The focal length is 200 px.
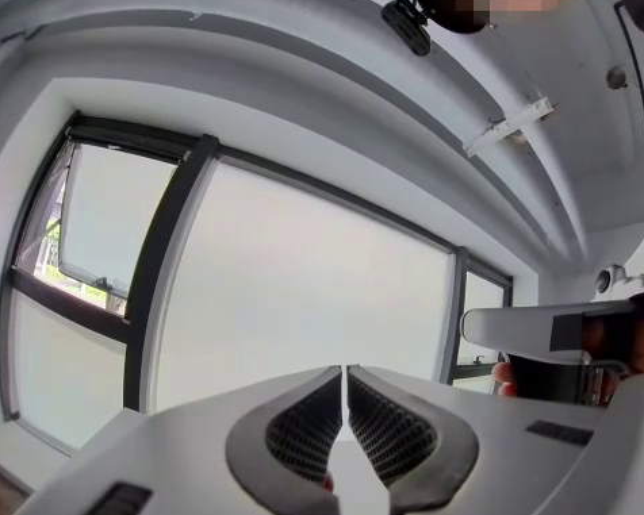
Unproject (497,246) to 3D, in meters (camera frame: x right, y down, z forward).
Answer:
(1.163, -0.084, 1.082)

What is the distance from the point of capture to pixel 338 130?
2.366ft

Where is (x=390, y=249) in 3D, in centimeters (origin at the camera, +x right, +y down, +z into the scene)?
(39.7, -4.9, 114.6)

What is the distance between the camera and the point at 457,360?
3.811 feet

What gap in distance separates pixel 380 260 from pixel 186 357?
106.3 cm

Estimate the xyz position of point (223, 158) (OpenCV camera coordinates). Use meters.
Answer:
(-0.464, -0.462, 0.876)

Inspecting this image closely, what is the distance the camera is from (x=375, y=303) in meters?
1.062

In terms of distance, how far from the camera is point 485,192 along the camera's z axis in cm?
98.3

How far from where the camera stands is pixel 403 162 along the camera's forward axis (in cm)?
81.0

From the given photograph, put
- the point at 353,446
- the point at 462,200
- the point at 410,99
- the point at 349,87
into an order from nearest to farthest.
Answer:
the point at 353,446
the point at 410,99
the point at 349,87
the point at 462,200

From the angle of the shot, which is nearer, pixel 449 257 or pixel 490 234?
pixel 490 234

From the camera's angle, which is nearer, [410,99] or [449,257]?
[410,99]

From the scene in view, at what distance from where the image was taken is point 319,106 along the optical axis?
0.710 metres

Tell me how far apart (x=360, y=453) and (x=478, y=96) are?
130.1 centimetres

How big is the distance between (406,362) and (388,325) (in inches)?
11.26

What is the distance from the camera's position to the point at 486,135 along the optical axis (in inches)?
24.62

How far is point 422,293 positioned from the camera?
1.186 metres

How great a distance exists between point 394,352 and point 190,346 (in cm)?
103.4

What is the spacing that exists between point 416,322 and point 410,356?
0.698ft

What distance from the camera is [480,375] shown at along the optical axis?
3.849ft

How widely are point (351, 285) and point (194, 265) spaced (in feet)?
2.410

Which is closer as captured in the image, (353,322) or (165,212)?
(165,212)

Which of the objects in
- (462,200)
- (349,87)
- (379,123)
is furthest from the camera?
(462,200)
